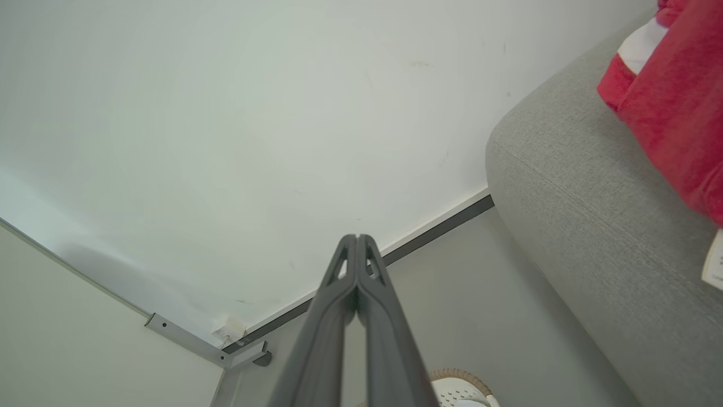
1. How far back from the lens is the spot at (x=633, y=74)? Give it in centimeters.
The camera is 20.2 centimeters from the spot at (x=633, y=74).
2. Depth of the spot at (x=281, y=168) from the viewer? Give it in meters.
0.710 meters from the camera.
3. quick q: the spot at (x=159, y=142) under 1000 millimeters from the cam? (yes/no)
yes
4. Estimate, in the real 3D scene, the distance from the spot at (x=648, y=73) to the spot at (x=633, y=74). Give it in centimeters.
Around 2.9 centimeters, point to point.
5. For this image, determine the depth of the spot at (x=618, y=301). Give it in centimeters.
The depth is 21.5 centimeters.
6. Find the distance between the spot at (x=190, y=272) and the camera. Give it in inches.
Around 35.8 inches.
